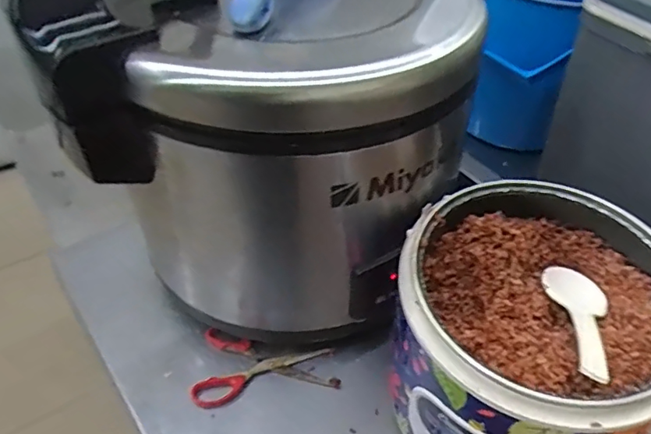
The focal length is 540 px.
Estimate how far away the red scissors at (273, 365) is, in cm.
59.2
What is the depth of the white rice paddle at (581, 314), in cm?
47.1
